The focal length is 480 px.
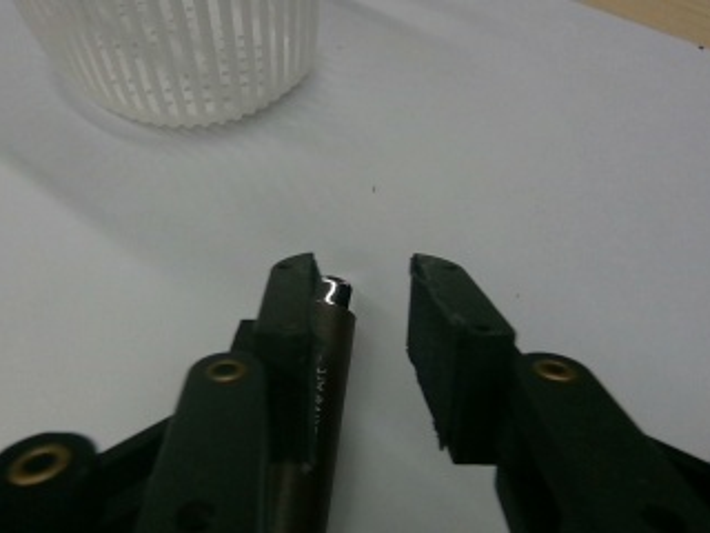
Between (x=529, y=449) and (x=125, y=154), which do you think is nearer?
(x=529, y=449)

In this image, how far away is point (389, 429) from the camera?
0.480ft

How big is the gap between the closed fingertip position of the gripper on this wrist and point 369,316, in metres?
0.052

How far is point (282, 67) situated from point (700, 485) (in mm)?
177

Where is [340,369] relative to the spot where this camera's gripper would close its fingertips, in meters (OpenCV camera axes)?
(-0.005, 0.019, 0.015)

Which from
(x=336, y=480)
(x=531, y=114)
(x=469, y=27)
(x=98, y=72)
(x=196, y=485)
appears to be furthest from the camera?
(x=469, y=27)

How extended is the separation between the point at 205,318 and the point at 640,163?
7.28 inches

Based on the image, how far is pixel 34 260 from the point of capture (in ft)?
0.535

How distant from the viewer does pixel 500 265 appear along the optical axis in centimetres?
17.8

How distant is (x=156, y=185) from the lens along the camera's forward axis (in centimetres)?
18.3

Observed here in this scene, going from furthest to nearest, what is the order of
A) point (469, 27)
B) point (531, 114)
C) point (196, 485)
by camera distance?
point (469, 27), point (531, 114), point (196, 485)

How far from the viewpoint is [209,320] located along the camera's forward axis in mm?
158

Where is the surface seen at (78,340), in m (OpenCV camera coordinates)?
(-0.090, 0.024, 0.151)

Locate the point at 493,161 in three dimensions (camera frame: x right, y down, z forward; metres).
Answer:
(0.056, -0.043, 0.202)

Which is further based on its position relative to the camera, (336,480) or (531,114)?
(531,114)

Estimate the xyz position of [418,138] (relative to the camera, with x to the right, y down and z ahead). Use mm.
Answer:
(26, -54, 205)

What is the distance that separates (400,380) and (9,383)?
123 millimetres

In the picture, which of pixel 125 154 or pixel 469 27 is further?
pixel 469 27

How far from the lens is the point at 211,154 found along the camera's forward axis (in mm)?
193

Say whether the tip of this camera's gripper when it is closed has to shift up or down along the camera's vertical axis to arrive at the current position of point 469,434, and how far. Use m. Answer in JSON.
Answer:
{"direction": "down", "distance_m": 0.019}

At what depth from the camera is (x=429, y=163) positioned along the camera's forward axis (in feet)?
0.652

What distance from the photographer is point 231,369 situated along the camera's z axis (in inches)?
2.84

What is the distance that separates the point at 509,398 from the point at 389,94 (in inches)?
6.77

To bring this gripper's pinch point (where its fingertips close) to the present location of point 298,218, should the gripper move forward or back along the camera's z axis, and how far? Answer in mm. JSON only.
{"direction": "forward", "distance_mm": 68}

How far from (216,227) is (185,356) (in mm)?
50

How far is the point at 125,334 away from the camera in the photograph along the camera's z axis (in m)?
0.153
